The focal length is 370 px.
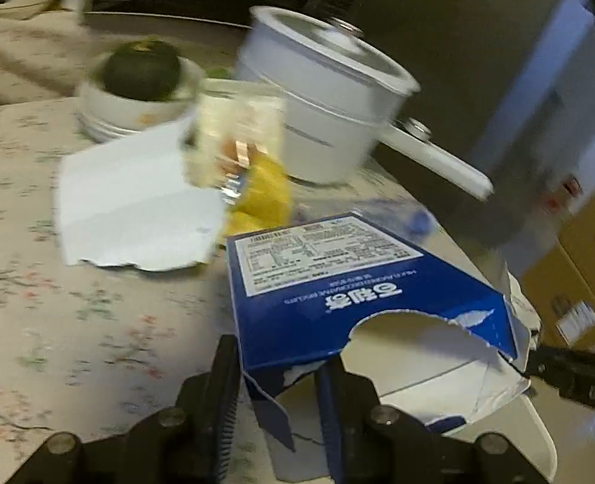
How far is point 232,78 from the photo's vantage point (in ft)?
1.470

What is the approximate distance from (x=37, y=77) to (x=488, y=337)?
0.601m

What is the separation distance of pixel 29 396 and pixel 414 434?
0.244 m

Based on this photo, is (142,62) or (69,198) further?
(142,62)

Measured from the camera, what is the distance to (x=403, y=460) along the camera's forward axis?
0.201 ft

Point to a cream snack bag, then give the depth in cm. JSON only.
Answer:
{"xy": [238, 136], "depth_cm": 37.7}

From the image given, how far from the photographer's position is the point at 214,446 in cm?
6.9

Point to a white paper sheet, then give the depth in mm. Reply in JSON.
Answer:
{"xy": [131, 207], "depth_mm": 285}

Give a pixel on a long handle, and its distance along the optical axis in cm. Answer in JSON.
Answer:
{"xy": [444, 161], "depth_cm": 52.0}

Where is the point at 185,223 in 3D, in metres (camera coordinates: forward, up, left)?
(0.297, 0.016, 0.094)

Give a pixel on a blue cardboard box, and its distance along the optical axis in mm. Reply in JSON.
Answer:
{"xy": [352, 297], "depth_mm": 128}

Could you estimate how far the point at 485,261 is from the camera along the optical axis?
1226 millimetres

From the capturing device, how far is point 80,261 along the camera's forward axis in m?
0.274

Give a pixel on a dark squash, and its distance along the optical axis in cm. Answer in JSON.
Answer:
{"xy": [143, 70], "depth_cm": 34.7}

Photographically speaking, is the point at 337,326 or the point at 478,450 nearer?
the point at 478,450

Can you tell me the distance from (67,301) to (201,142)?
20.6 cm

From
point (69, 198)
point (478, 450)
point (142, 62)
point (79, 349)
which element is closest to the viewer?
point (478, 450)

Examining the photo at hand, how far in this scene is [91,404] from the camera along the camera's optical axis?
0.204 m

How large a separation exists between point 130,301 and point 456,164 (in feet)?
1.600

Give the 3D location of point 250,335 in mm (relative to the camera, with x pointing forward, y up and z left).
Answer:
(118, -31, 15)

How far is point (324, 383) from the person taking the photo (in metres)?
0.095

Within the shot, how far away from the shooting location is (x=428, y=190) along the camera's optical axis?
71.9 centimetres
